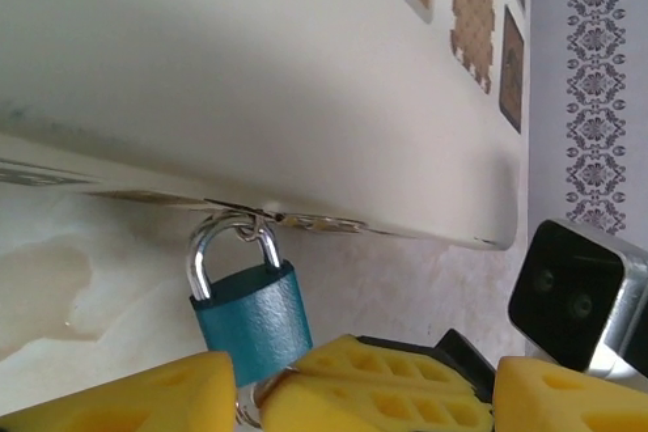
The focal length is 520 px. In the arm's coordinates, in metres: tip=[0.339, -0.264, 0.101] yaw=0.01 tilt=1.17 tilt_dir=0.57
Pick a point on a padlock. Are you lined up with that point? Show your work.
Padlock: at (252, 312)
Where the gripper would land if lowered vertically: (70, 331)
Gap right in the image ≈ 0.010 m
Gap up in the image ≈ 0.008 m
Image right, in the arm's axes = (cos(yaw), sin(yaw)) = (cos(0.01), sin(0.01)) = (1.000, 0.010)
Image up, in the arm's axes = (-sin(yaw), cos(yaw)) = (-0.010, 1.000)
Move = gap right · image right + gap up · image up = 0.010 · (1.000, 0.010) + 0.008 · (-0.010, 1.000) = (0.010, 0.008) m
Target = tip + move = (0.339, -0.264) + (0.010, 0.008) = (0.349, -0.256) m
Length of the move = √(0.010² + 0.008²) = 0.013 m
Lined up (within 0.02 m)? 0.013 < 0.02, so yes
